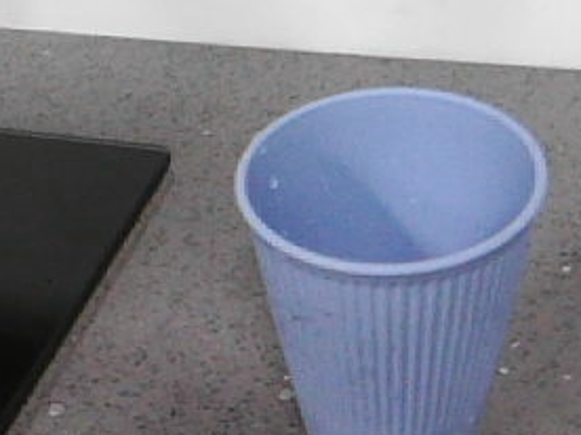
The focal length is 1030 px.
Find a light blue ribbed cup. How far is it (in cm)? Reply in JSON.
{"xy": [390, 200], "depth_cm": 32.3}
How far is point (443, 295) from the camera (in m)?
0.254
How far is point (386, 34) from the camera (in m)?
0.515
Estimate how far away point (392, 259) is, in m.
0.338
